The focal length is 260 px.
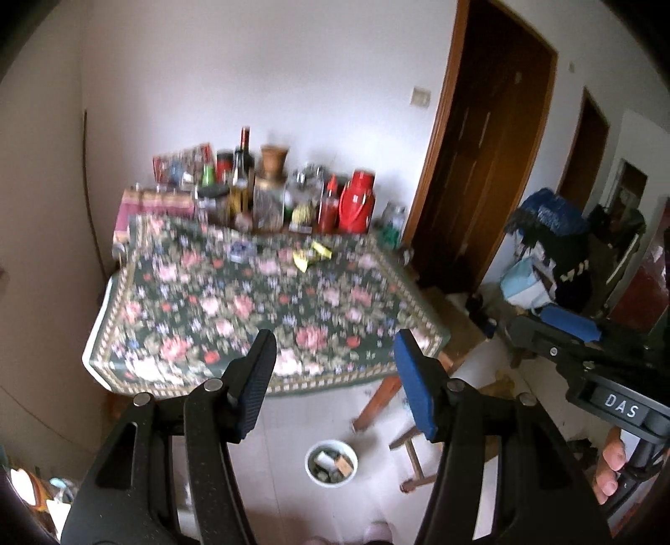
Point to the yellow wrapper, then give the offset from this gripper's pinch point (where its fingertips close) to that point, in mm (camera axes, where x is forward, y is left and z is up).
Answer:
(322, 250), offset (545, 34, 87)

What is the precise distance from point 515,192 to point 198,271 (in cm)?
178.9

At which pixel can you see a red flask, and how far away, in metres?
(357,203), 0.736 metres

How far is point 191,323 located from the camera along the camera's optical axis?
0.442 m

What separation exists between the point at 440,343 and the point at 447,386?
48.9 centimetres

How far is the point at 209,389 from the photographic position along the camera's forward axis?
0.234 ft

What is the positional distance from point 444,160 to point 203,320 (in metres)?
2.044

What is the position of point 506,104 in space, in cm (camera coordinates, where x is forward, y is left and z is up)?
(119.1, -116.9, 113.5)

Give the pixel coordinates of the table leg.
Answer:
(375, 403)

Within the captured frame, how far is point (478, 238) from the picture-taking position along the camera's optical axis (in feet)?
5.642

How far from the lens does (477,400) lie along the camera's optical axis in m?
0.066

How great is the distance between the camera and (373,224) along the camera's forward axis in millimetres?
1232

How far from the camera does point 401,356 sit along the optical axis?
0.106 metres

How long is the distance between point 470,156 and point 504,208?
0.477 m

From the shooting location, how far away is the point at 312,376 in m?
0.445

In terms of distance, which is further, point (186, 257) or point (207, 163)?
point (207, 163)

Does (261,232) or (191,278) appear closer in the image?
(191,278)

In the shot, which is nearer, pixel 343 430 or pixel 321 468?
pixel 321 468

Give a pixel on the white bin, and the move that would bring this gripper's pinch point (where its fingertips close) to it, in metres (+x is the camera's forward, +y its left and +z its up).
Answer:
(331, 463), offset (0.623, 0.013, -0.677)

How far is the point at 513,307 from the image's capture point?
1.418m

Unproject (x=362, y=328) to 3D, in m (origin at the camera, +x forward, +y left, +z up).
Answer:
(0.502, -0.055, -0.116)
